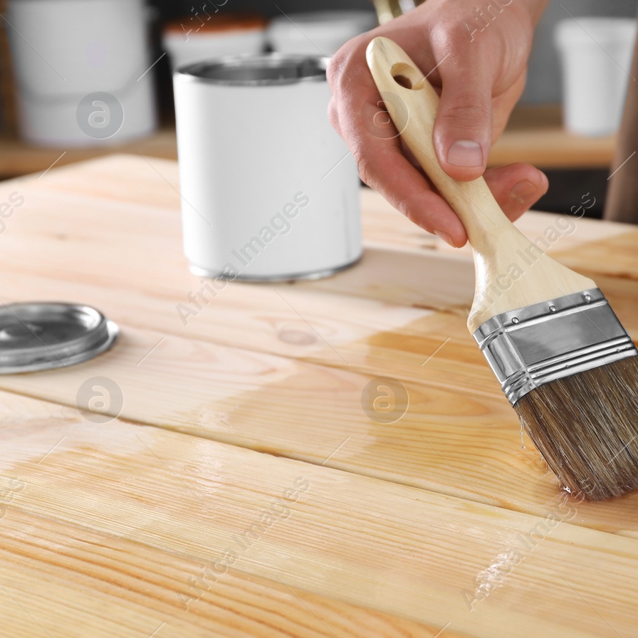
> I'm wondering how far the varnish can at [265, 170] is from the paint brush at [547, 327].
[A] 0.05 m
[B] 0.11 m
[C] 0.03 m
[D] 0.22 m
D
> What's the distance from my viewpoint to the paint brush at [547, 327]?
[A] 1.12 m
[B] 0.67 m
B
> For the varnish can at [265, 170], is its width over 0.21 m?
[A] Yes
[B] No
B
